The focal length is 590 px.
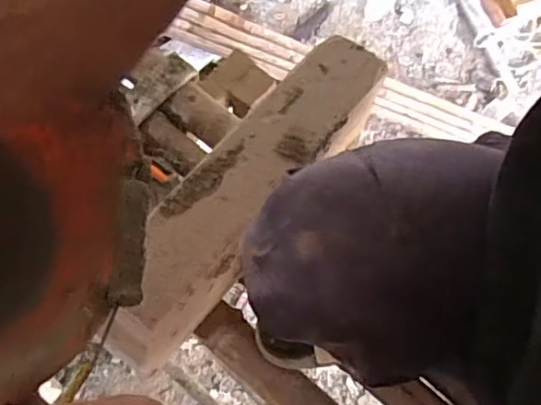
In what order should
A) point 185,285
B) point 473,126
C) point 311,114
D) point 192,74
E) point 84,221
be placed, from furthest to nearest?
point 473,126, point 192,74, point 311,114, point 185,285, point 84,221

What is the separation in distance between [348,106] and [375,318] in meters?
0.292

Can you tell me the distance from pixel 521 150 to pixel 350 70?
0.290m

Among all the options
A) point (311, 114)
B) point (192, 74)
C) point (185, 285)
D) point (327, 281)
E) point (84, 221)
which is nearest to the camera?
point (327, 281)

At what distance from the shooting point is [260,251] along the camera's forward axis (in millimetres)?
339

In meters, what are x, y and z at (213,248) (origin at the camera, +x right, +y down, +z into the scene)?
(-0.050, 0.041, 0.509)

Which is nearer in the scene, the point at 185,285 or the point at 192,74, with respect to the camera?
the point at 185,285

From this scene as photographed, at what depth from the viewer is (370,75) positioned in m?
0.570

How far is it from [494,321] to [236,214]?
24.2cm

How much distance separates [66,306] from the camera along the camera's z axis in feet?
1.115

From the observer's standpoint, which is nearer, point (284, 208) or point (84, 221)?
point (284, 208)

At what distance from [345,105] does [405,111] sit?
6.926 feet

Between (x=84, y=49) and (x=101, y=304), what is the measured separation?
144 mm

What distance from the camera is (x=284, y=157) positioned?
54.0 centimetres

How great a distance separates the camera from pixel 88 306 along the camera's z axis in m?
0.336

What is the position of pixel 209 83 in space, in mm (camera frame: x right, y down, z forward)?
(-87, -171, 834)

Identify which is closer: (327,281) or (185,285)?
(327,281)

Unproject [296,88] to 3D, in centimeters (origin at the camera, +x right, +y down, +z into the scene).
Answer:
(2.5, -10.9, 56.3)

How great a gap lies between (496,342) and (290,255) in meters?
0.138

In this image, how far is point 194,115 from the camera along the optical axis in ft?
2.516

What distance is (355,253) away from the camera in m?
0.303

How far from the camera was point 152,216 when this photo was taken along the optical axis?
51.6 cm

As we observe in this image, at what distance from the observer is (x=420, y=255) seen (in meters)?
0.325
